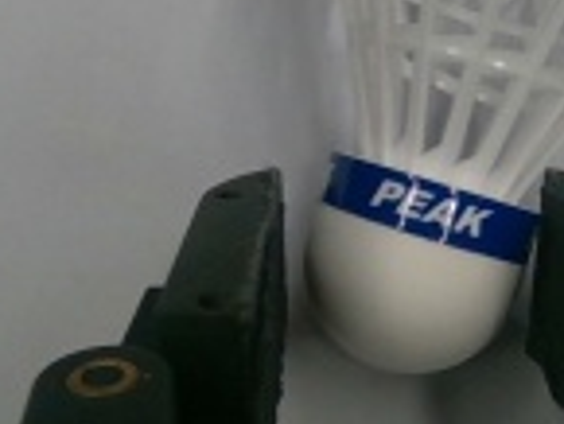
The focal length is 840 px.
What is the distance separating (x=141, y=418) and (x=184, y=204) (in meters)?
0.06

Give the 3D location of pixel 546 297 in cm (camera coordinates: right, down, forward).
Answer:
(2.8, 0.9, 8.9)

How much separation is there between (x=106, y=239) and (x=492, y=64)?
68mm

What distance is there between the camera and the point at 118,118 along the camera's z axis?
13.1 cm

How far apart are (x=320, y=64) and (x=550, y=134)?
0.05m

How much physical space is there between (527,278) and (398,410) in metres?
0.03

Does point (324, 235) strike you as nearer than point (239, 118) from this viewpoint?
Yes

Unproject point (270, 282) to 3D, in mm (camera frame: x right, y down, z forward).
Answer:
(-1, 7, 84)

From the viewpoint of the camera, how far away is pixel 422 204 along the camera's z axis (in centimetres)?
8.0

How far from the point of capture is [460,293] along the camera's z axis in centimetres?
8.3

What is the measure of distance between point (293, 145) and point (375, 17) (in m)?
0.04

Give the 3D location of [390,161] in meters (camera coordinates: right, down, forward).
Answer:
(0.011, -0.005, 0.082)

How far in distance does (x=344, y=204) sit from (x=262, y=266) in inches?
0.43

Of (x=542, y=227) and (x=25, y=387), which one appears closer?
(x=542, y=227)

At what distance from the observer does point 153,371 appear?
0.228 feet

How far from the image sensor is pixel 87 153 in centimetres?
13.0

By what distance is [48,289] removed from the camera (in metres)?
0.12

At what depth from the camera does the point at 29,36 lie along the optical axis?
137 millimetres

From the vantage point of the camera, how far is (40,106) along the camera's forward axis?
133 mm

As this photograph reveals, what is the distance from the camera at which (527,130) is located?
0.262 feet
